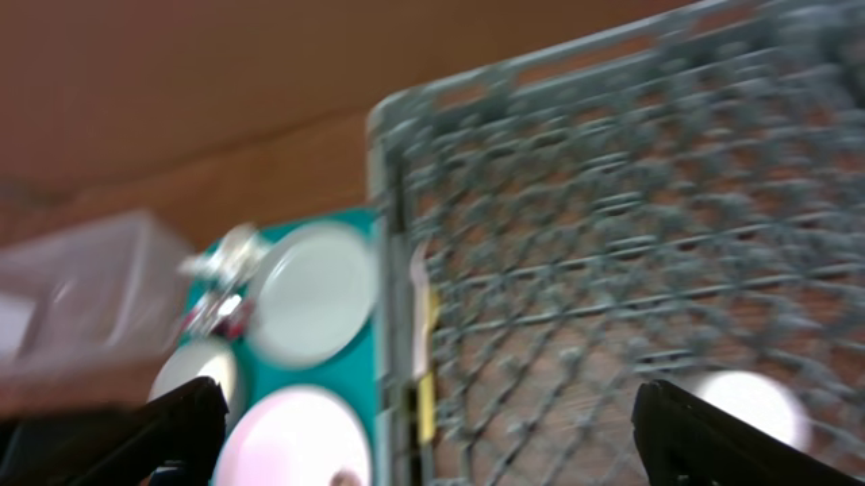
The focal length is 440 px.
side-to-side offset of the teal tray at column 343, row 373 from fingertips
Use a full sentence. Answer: Relative to the jaws, the side-to-side position of the teal tray at column 343, row 373 is 10 centimeters to the left.
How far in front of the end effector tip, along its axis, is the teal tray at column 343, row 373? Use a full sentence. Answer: Looking down the gripper's axis, the fingertips are behind the teal tray at column 343, row 373 by 32 centimeters.
